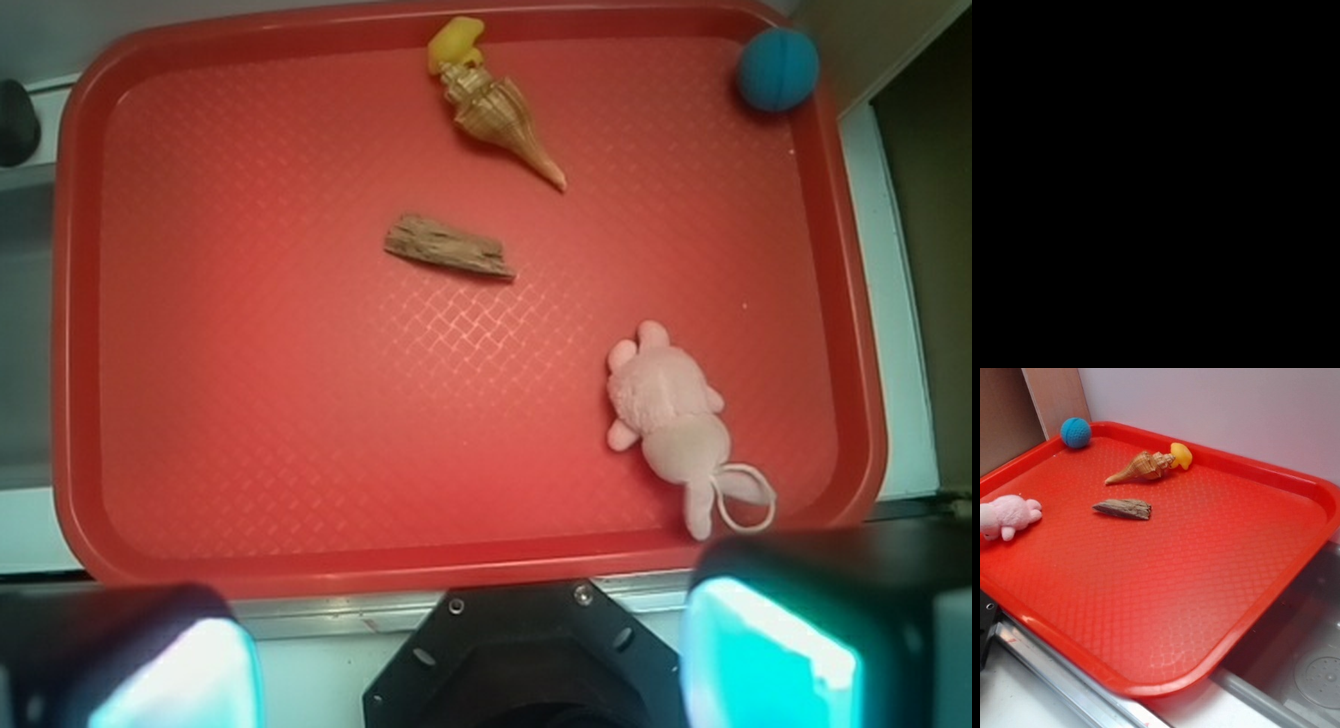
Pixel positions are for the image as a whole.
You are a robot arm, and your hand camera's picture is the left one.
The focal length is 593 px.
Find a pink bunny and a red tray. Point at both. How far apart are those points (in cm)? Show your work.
Pink bunny: at (669, 418), depth ≈ 29.3 cm
Red tray: at (292, 425), depth ≈ 31.3 cm
Offset in the image plane ≈ 19.3 cm
Depth offset = 31.3 - 29.3 = 2.0 cm
Straight-line distance = sqrt(offset in the image plane^2 + depth offset^2) = sqrt(19.3^2 + 2.0^2) = 19.4 cm
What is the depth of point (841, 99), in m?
0.308
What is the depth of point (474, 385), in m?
0.315
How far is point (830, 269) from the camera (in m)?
0.315
